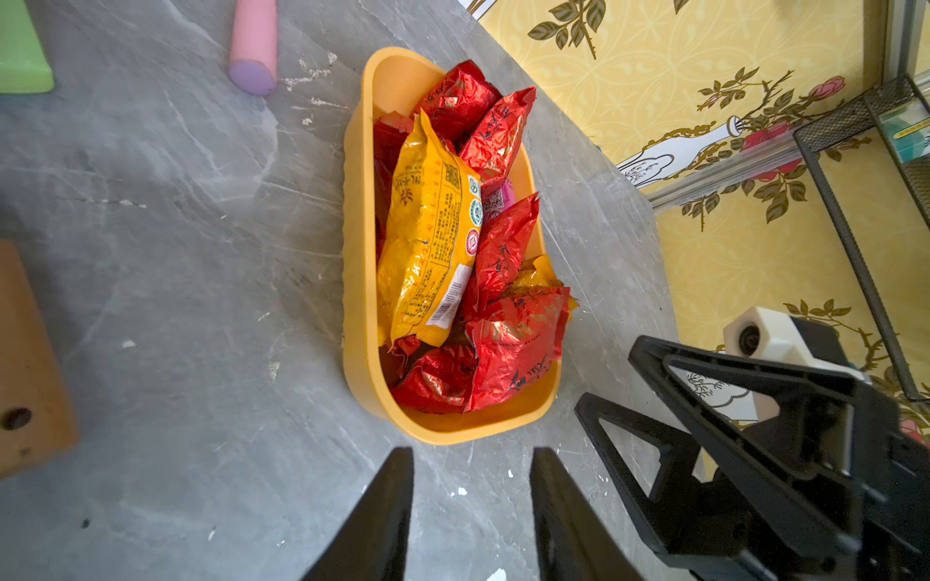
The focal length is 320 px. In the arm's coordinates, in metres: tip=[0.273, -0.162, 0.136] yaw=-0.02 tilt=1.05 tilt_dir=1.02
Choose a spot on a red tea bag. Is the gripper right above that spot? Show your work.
Red tea bag: pixel (492, 146)
Going straight down, the gripper lands at: (313, 442)
Error right in the image ≈ 0.066 m
Error up in the image ≈ 0.185 m
Image right, in the arm's axes = (cos(yaw), sin(yaw)) = (cos(-0.02), sin(-0.02)) = (1.000, -0.020)
Image up, in the arm's axes = (-sin(yaw), cos(yaw)) = (0.020, 1.000)
Move = error right × image right + error up × image up = 0.066 × (1.000, -0.020) + 0.185 × (0.020, 1.000) = (0.070, 0.184) m
New position = tip + move = (0.273, -0.162) + (0.070, 0.184) = (0.343, 0.022) m
Distance to move = √(0.070² + 0.184²) = 0.197 m
Lined up (within 0.02 m)? 0.197 ≥ 0.02, so no
